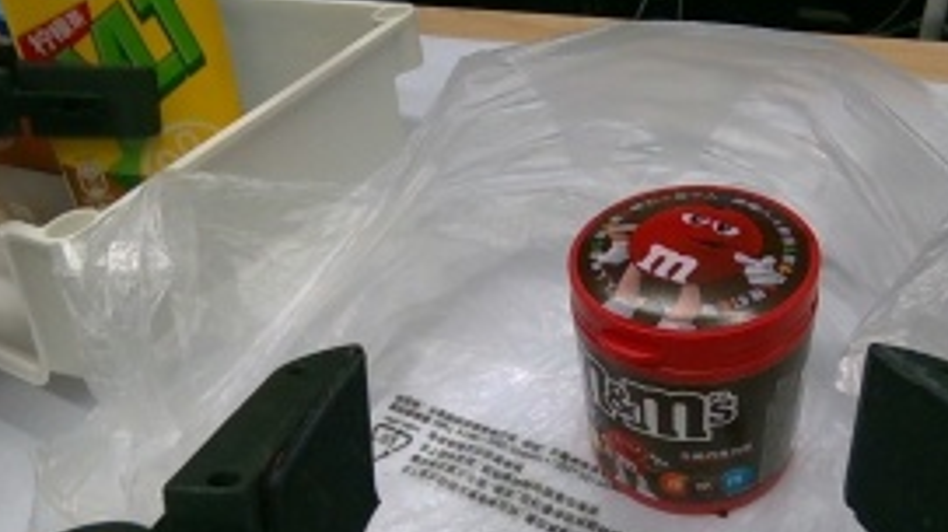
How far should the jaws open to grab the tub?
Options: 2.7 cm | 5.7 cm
5.7 cm
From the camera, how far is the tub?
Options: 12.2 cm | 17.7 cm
17.7 cm
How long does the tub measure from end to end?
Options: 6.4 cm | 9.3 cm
9.3 cm
